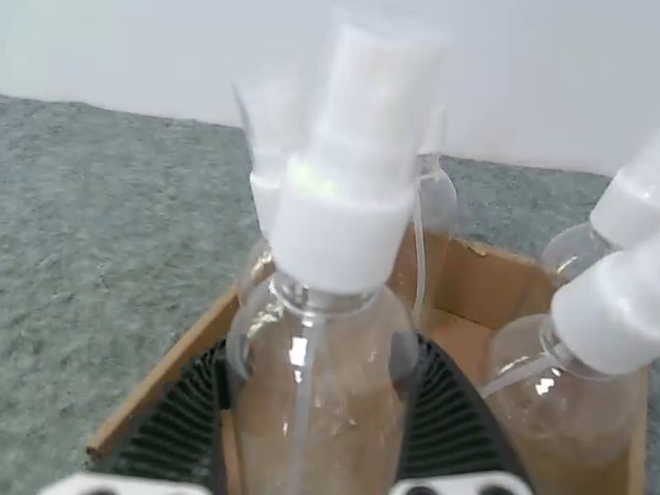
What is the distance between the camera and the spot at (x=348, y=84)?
6.8 centimeters
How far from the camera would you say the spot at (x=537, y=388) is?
13.4 centimeters
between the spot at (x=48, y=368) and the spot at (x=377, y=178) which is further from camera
The spot at (x=48, y=368)
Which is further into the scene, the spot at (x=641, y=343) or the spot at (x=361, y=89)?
The spot at (x=641, y=343)
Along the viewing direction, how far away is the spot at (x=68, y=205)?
32.6 centimeters
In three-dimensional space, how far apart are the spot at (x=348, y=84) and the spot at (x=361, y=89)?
0.2 centimeters
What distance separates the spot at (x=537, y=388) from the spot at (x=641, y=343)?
3.6 centimeters
